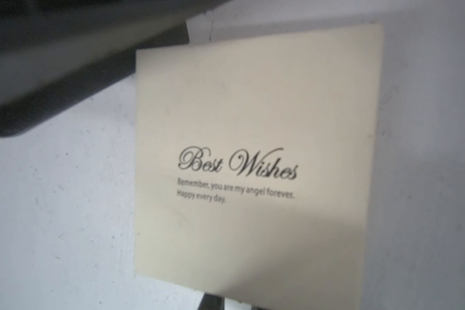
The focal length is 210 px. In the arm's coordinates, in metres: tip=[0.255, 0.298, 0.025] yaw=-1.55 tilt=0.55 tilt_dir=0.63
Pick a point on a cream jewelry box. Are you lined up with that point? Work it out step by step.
Cream jewelry box: at (255, 174)
Where the gripper would land: (233, 263)
Error right in the image ≈ 0.016 m
Error up in the image ≈ 0.045 m
Image right, in the arm's axes = (cos(yaw), sin(yaw)) = (cos(-1.55), sin(-1.55)) = (0.021, -1.000)
Image up, in the arm's axes = (-sin(yaw), cos(yaw)) = (1.000, 0.021)
Move = error right * image right + error up * image up = 0.016 * (0.021, -1.000) + 0.045 * (1.000, 0.021) = (0.045, -0.015) m
Target = tip + move = (0.255, 0.298) + (0.045, -0.015) = (0.300, 0.283) m
Length of the move = sqrt(0.045^2 + (-0.015)^2) = 0.047 m
Lined up (within 0.02 m)? 0.047 >= 0.02, so no
